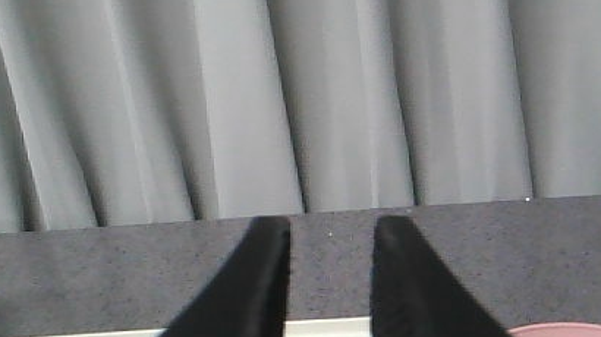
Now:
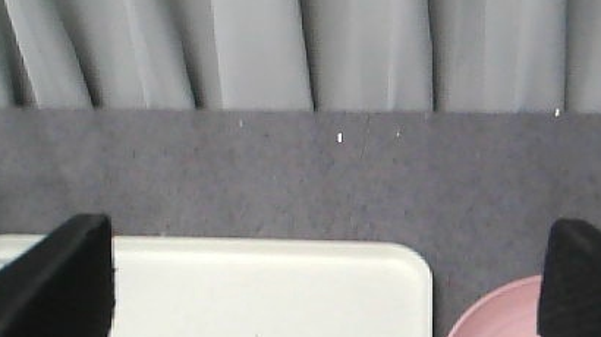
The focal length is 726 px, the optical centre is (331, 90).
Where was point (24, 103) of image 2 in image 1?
[34, 228]
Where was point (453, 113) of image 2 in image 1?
[433, 205]
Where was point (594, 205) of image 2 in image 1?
[565, 273]
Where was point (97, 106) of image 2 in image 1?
[103, 225]
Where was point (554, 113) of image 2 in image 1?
[525, 199]
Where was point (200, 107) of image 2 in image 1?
[199, 219]
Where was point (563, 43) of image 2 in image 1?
[524, 133]
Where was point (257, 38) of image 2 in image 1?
[249, 148]
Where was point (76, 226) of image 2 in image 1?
on the gripper
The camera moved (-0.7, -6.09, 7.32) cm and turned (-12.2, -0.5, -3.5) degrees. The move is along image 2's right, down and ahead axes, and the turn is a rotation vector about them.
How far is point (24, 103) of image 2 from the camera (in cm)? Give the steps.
In image 1: (34, 228)
Lens distortion: small
Without the rotation = (34, 228) rotated by (12.2, 0.5, 3.5) degrees = (43, 54)
Parallax in y = 54 - 103 = -49 px
Pixels from centre = 54 - 90 = -36 px
Depth = (focal length * move down - pixels from centre * move ahead) / parallax = (726 * (-6.09) - (-36) * 7.32) / (-49) = (-4421.34 - (-263.52)) / (-49) = -4157.82 / (-49) = 84.9 cm
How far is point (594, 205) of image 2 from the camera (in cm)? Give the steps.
In image 1: (565, 273)
Lens distortion: small
Without the rotation = (565, 273) rotated by (12.2, 0.5, 3.5) degrees = (558, 129)
Parallax in y = 129 - 205 = -76 px
Pixels from centre = 129 - 90 = 39 px
Depth = (focal length * move down - pixels from centre * move ahead) / parallax = (726 * (-6.09) - 39 * 7.32) / (-76) = (-4421.34 - 285.48) / (-76) = -4706.82 / (-76) = 61.9 cm
